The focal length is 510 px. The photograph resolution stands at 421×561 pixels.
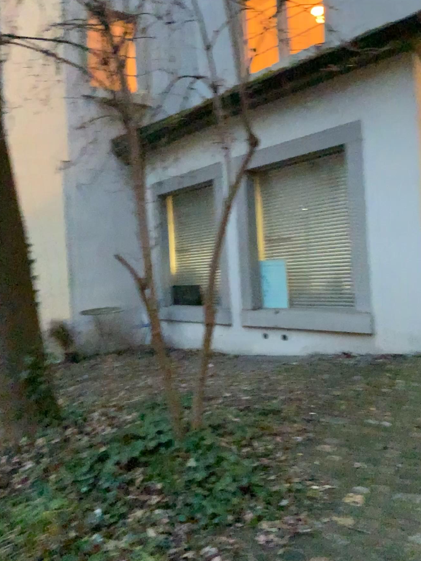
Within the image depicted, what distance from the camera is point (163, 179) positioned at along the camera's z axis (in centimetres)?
364

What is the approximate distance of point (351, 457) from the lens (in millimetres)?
2817

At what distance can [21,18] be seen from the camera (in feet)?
10.0

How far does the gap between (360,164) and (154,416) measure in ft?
9.89

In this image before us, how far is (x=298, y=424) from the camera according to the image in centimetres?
337

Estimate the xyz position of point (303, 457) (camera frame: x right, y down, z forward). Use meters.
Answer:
(0.51, 0.98, 2.86)

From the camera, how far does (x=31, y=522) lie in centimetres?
201

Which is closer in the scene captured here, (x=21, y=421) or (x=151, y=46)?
(x=151, y=46)

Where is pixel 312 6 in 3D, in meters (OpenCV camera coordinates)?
(0.49, -1.32, 2.42)

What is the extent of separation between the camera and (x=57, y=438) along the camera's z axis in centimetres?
300

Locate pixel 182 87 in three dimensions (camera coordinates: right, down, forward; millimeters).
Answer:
(-171, -1192, 3130)

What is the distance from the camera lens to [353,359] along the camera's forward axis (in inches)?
194

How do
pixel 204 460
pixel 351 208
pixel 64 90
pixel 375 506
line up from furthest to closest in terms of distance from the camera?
pixel 351 208 → pixel 64 90 → pixel 204 460 → pixel 375 506

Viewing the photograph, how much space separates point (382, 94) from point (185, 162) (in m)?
2.21

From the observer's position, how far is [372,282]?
15.9ft

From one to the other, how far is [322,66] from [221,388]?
258 centimetres

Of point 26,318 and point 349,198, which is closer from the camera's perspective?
point 26,318

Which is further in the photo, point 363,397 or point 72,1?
point 363,397

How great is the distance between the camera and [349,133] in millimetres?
4778

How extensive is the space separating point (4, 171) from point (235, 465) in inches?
89.5

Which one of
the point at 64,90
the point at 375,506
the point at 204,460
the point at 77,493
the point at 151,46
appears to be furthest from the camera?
the point at 64,90

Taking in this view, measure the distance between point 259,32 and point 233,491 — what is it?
2.75m

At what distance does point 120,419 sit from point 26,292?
40.9 inches
